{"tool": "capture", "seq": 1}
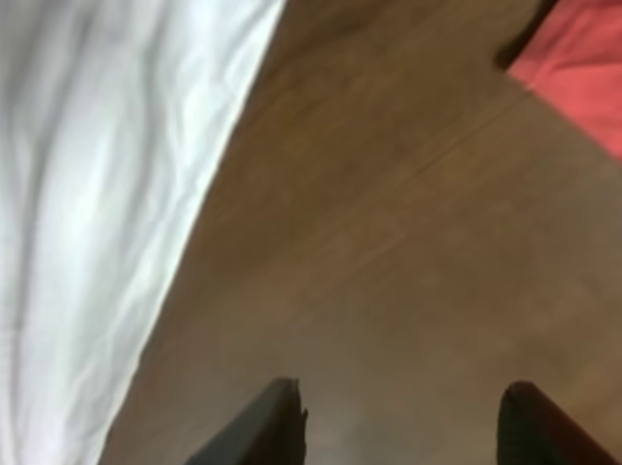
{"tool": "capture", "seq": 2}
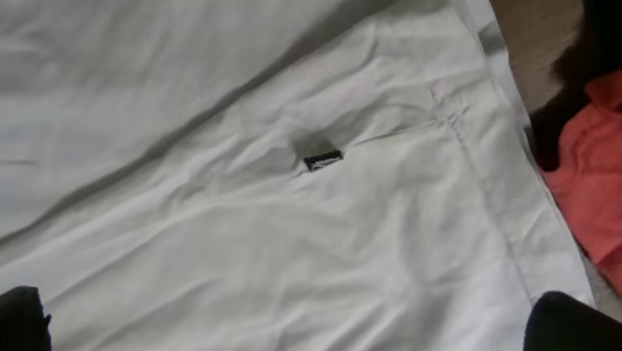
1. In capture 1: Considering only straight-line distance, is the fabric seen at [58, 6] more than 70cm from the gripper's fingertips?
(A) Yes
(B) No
(B)
